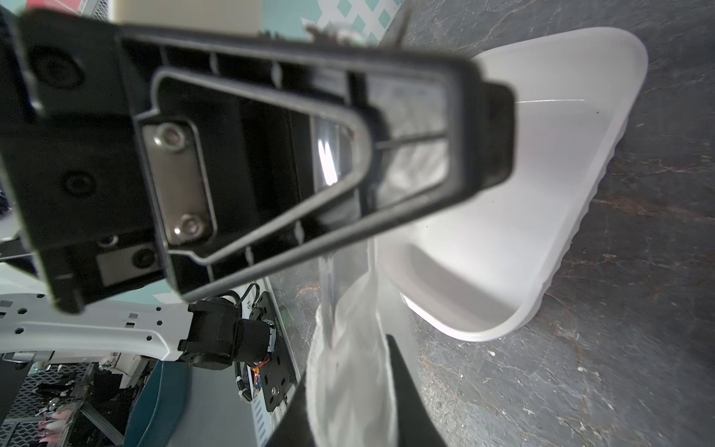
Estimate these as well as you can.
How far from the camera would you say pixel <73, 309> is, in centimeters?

About 6.7 centimeters.

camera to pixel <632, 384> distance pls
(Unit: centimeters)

About 16.0 centimeters.

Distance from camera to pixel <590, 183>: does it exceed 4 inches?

Yes.

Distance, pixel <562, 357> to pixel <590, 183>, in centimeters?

About 12.1 centimeters.

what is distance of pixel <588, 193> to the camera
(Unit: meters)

About 0.159 meters.

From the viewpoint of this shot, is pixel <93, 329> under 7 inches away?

No.

